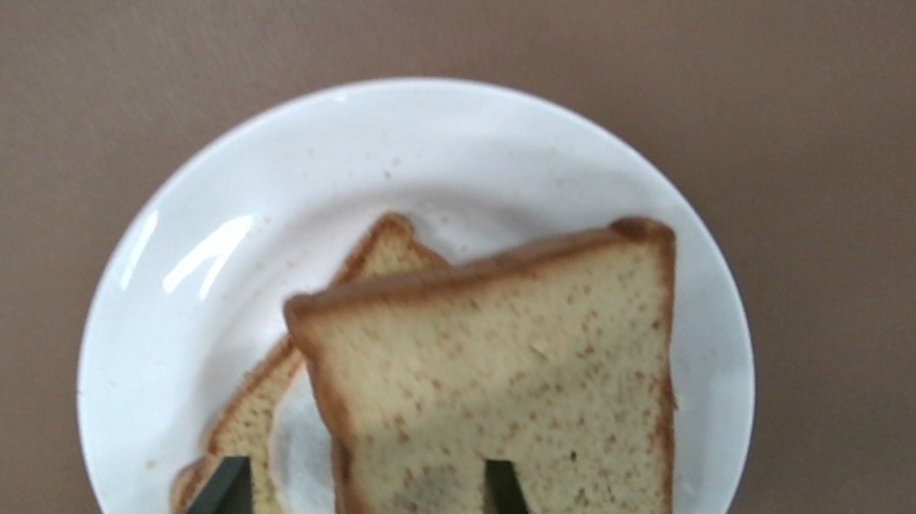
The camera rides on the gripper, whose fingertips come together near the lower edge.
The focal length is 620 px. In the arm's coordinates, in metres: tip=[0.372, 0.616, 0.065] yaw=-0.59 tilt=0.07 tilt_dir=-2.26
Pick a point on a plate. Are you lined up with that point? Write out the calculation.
Plate: at (494, 168)
Where the gripper would land: (373, 474)
Error right in the image ~ 0.038 m
Error up in the image ~ 0.083 m
Image right, in the arm's axes = (cos(yaw), sin(yaw)) = (cos(-0.59), sin(-0.59)) = (0.831, -0.556)
Image up, in the arm's axes = (-sin(yaw), cos(yaw)) = (0.556, 0.831)
Move = error right * image right + error up * image up = 0.038 * (0.831, -0.556) + 0.083 * (0.556, 0.831) = (0.078, 0.048) m
Goal = tip + move = (0.372, 0.616) + (0.078, 0.048) = (0.450, 0.664) m
Distance to move = sqrt(0.078**2 + 0.048**2) = 0.092 m
Lined up (within 0.02 m)? 0.092 >= 0.02, so no
